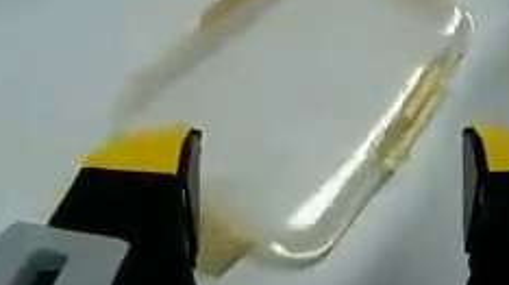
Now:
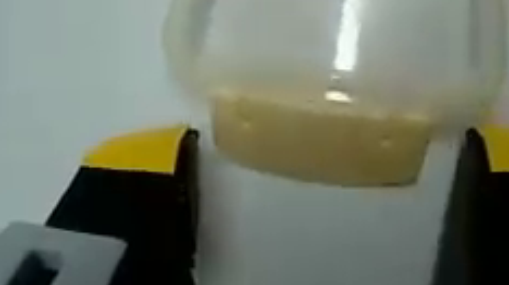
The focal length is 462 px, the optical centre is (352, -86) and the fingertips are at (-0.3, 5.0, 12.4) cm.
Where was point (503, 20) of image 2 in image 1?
[355, 215]
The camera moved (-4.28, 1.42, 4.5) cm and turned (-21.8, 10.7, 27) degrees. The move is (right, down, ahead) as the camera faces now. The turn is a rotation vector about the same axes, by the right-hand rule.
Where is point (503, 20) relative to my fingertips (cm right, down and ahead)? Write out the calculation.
Match in image 1: (355, 215)
Lens distortion: too large to triangulate
Estimated depth ≈ 15.1 cm
Right of the camera ≈ 5.2 cm
Down from the camera ≈ 3.7 cm
Offset = (right, down, depth) − fingertips = (5.2, 3.7, 15.1) − (-0.3, 5.0, 12.4) = (5.5, -1.3, 2.7) cm
Between the fingers? no
